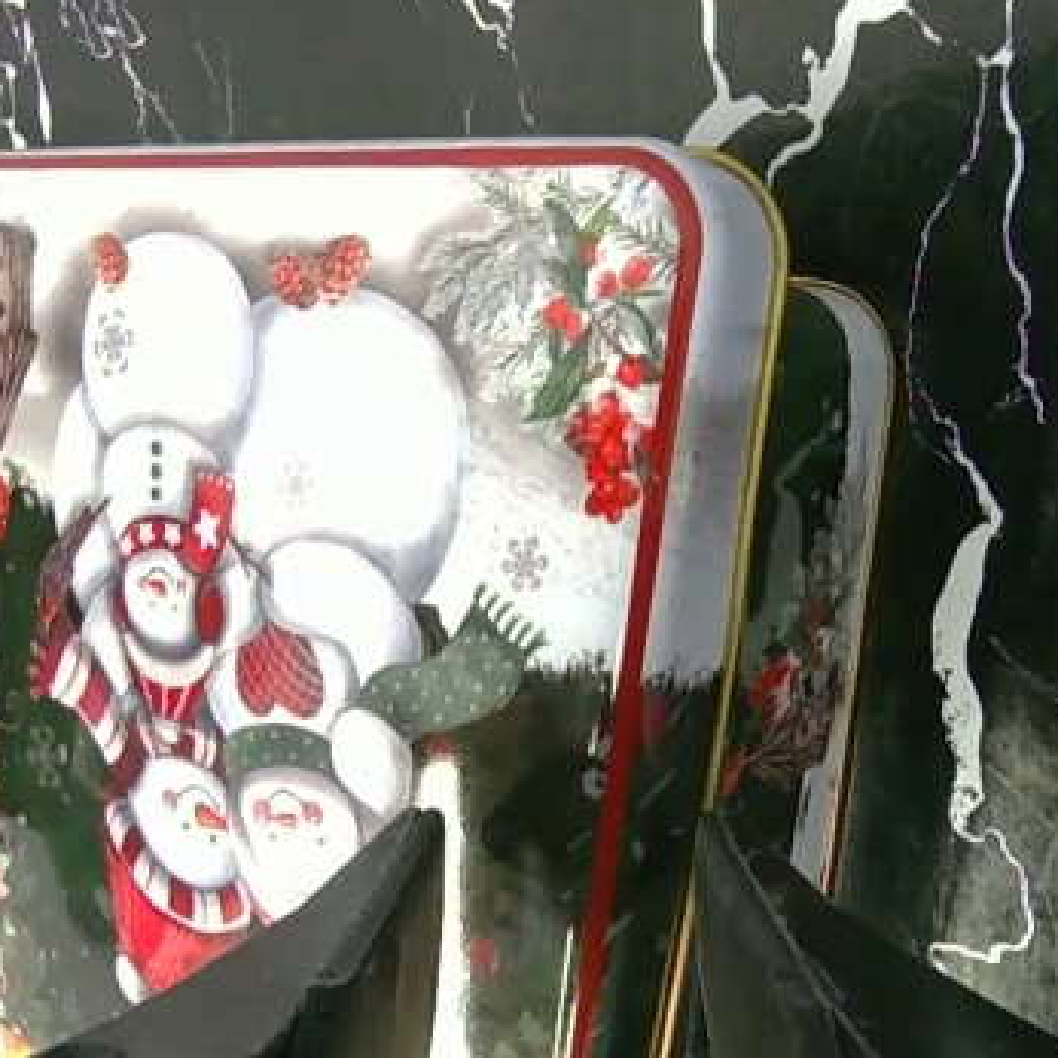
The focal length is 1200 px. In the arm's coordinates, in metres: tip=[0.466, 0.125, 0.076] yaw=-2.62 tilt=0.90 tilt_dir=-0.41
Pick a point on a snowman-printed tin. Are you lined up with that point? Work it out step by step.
Snowman-printed tin: pixel (266, 608)
Going straight down, the gripper lands at: (565, 839)
Gap right in the picture ≈ -0.051 m
Gap up in the picture ≈ 0.026 m
Picture right, in the arm's axes = (cos(yaw), sin(yaw)) = (cos(-2.62), sin(-2.62)) = (-0.867, -0.498)
Picture up, in the arm's axes = (-sin(yaw), cos(yaw)) = (0.498, -0.867)
Move = gap right · picture right + gap up · picture up = -0.051 · (-0.867, -0.498) + 0.026 · (0.498, -0.867) = (0.057, 0.003) m
New position = tip + move = (0.466, 0.125) + (0.057, 0.003) = (0.523, 0.128) m
Length of the move = √(0.057² + 0.003²) = 0.057 m
Lined up (within 0.02 m)? 0.057 ≥ 0.02, so no
